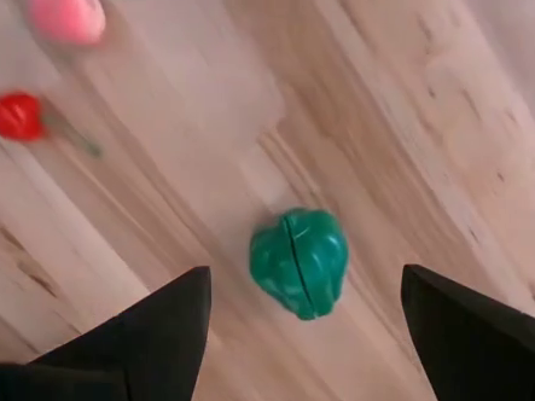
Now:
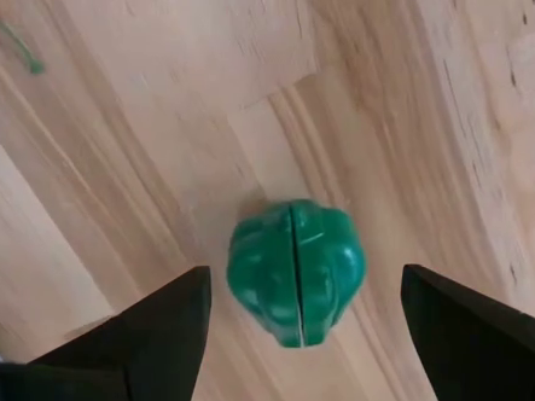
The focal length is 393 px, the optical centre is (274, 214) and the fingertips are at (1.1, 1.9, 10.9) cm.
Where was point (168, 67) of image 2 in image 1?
[184, 131]
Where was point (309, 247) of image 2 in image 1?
[301, 239]
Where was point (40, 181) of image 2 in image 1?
[109, 231]
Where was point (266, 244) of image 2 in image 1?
[271, 243]
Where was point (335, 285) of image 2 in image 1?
[325, 263]
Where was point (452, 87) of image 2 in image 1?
[388, 107]
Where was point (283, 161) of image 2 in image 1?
[277, 182]
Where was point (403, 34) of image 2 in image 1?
[343, 78]
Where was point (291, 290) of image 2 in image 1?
[294, 272]
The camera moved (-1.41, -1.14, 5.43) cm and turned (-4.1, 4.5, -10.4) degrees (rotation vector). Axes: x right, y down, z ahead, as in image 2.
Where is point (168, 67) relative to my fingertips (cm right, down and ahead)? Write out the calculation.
Same point in image 1: (184, 131)
Lens distortion: small, but the parallax is too slight for a reliable depth
Depth by eye ≈ 14.5 cm
Right of the camera = (x - centre x) · depth / focal length = (168 - 274) · 14.5 / 393 = -3.9 cm
Down from the camera = (y - centre y) · depth / focal length = (67 - 214) · 14.5 / 393 = -5.4 cm
Offset = (right, down, depth) - fingertips = (-3.9, -5.4, 14.5) - (1.1, 1.9, 10.9) = (-5.0, -7.3, 3.6) cm
Would the fingertips close on that exact spot? no
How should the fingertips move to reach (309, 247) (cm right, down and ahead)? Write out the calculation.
Same point in image 1: (301, 239)
Lens distortion: small
Corrected for the turn = (301, 239) rotated by (4.1, -4.5, 10.4) degrees = (268, 213)
Parallax in x = 268 - 309 = -41 px
Pixels from centre = 268 - 274 = -6 px
Depth = (focal length · move right - pixels from centre · move ahead) / parallax = (393 · (-1.41) - (-6) · 5.43) / (-41) = (-554.13 - (-32.58)) / (-41) = -521.55 / (-41) = 12.7 cm
Right of the camera = (x - centre x) · depth / focal length = (309 - 274) · 12.7 / 393 = 1.1 cm
Down from the camera = (y - centre y) · depth / focal length = (247 - 214) · 12.7 / 393 = 1.1 cm
Offset = (right, down, depth) - fingertips = (1.1, 1.1, 12.7) - (1.1, 1.9, 10.9) = (0.0, -0.8, 1.8) cm
Would the fingertips close on that exact spot? no
